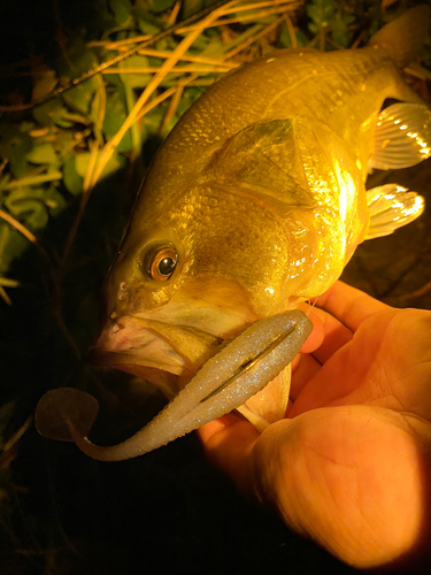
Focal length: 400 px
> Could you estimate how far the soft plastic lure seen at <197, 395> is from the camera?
13.7 cm
